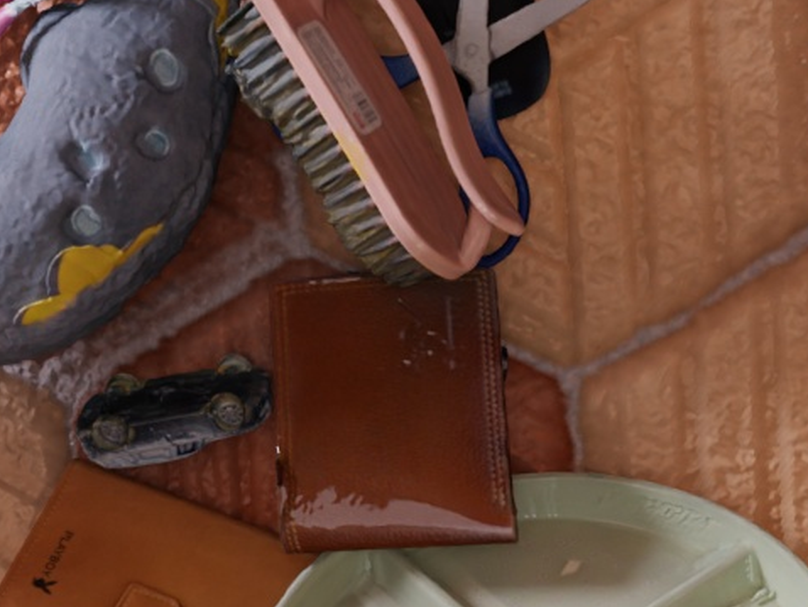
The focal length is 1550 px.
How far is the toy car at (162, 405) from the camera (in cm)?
69.5
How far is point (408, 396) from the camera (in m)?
0.65
